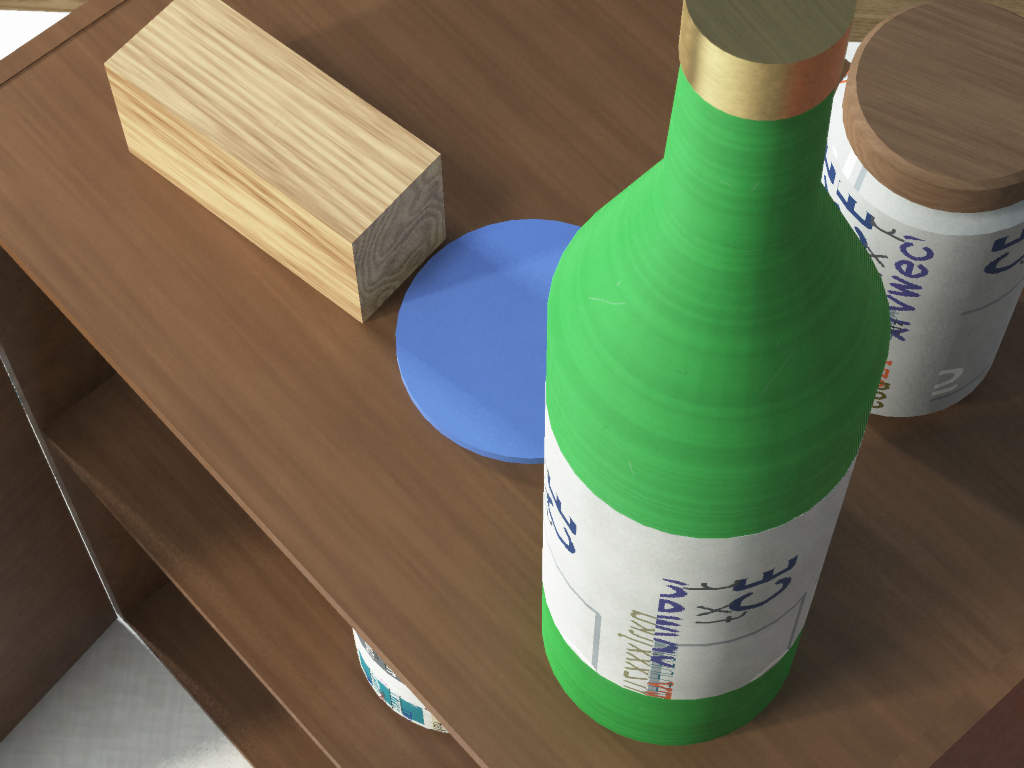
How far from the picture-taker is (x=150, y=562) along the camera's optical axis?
1.09 metres

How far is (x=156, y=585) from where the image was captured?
1.11 m

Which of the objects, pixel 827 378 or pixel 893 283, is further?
pixel 893 283

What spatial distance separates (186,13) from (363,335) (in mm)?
116

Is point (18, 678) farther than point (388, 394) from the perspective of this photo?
Yes

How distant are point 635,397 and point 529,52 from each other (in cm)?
30.7

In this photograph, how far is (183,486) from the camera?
90.6 cm

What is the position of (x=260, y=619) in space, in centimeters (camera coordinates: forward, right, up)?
(87.9, -10.1, -9.5)

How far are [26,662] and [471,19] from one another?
45.7 cm

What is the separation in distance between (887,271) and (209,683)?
1.909 ft

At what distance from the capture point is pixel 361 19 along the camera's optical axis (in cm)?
75.1

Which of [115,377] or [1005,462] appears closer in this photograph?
[1005,462]

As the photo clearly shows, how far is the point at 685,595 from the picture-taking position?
1.733 feet

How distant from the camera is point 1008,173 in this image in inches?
22.14

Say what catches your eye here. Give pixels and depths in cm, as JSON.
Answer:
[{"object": "jar", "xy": [936, 189], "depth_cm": 56.5}, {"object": "block", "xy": [280, 151], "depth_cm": 66.7}]

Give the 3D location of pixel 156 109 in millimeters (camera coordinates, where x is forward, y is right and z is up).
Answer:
(680, -111, 86)

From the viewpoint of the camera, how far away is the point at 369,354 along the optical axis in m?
0.69

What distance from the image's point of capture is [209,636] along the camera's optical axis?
110.4 cm
